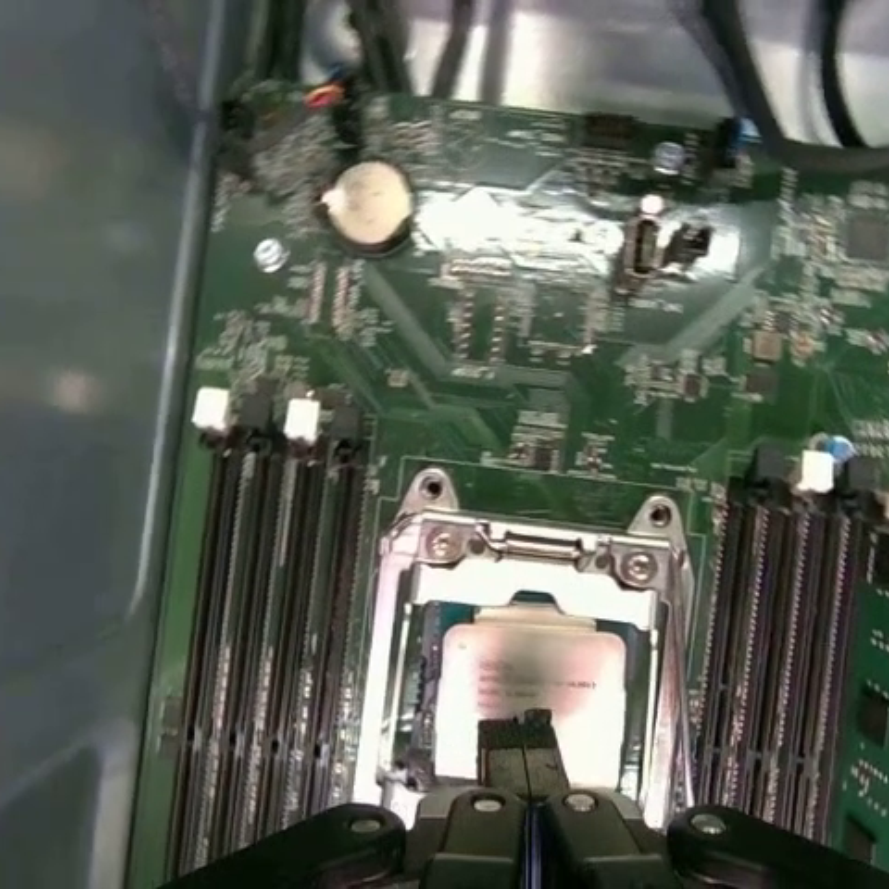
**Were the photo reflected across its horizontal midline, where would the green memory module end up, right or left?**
right

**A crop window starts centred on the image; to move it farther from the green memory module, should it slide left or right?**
left

